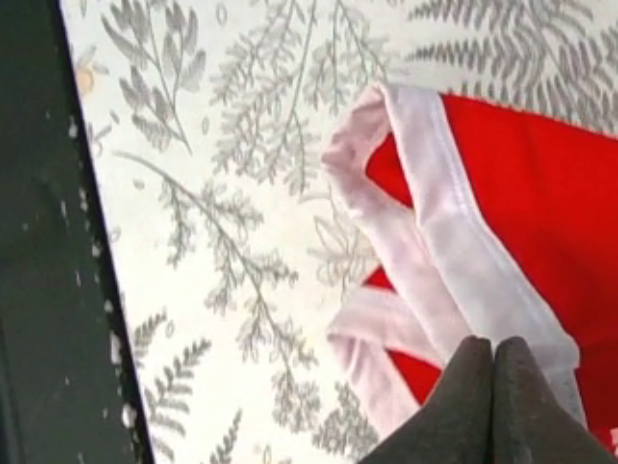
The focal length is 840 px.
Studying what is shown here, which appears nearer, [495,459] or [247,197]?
[495,459]

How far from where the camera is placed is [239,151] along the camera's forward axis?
0.337 meters

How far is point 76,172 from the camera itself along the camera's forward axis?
0.348 m

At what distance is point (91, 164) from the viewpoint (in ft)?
1.149

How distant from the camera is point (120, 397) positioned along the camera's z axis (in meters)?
0.324

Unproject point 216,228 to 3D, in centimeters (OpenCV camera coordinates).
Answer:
(-3.3, -0.1, 33.1)

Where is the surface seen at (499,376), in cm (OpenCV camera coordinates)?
(2.8, 2.1, 11.8)

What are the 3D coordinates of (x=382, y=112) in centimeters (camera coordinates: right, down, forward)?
(2.9, -4.5, 31.9)

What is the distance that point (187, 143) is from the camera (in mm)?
342

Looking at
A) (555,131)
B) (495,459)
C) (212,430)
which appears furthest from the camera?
(212,430)

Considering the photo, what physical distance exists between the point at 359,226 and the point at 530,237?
6.5 cm

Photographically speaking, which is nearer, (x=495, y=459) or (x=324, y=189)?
(x=495, y=459)

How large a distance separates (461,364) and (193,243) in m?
0.219

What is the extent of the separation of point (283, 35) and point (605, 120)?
0.132 m

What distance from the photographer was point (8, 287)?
0.343 meters

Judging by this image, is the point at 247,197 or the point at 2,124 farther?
the point at 2,124

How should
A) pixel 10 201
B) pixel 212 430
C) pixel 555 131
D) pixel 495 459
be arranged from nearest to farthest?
1. pixel 495 459
2. pixel 555 131
3. pixel 212 430
4. pixel 10 201

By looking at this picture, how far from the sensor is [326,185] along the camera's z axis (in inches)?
12.83

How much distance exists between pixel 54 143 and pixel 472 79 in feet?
0.539

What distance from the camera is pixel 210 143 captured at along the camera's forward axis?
34.0 cm

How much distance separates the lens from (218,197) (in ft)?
1.096

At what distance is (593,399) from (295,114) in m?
0.167

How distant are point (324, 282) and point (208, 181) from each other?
0.060m
